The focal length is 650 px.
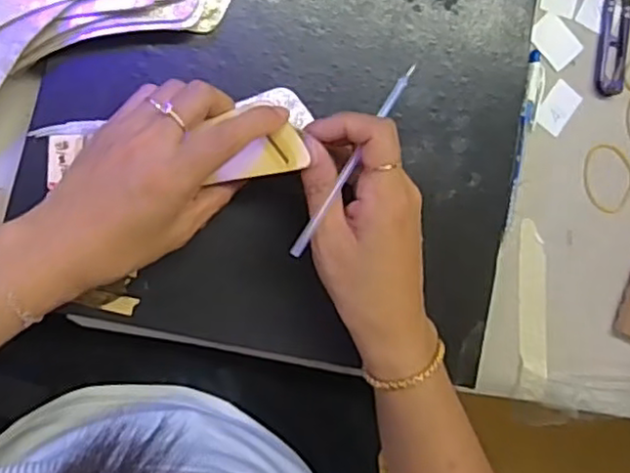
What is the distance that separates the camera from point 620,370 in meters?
0.496

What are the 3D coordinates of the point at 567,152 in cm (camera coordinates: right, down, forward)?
(17.8, -6.3, 47.1)

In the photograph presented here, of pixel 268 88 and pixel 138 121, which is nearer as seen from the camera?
pixel 138 121

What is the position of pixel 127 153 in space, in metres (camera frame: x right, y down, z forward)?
(-0.097, -0.044, 0.330)

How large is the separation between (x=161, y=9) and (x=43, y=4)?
0.066 m

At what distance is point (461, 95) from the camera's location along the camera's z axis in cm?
42.7

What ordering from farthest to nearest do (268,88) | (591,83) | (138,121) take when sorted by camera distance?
(591,83)
(268,88)
(138,121)

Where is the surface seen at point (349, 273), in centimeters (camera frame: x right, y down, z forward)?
(1.7, 1.6, 35.5)

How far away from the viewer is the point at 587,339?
1.614 feet

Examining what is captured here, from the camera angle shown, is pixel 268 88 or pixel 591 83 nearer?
pixel 268 88

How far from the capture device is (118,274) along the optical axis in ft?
1.141

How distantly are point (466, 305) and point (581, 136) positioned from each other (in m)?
0.150

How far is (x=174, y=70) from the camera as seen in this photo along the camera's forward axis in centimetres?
38.9

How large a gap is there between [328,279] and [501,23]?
213 mm

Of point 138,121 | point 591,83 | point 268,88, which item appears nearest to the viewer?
point 138,121

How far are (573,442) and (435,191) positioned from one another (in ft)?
3.619

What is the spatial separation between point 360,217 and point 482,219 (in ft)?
0.399

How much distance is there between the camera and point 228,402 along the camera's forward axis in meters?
0.453

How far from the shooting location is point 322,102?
0.409 meters

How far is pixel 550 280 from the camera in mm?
481

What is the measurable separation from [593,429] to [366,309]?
1.177 m

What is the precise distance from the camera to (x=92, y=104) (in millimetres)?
383
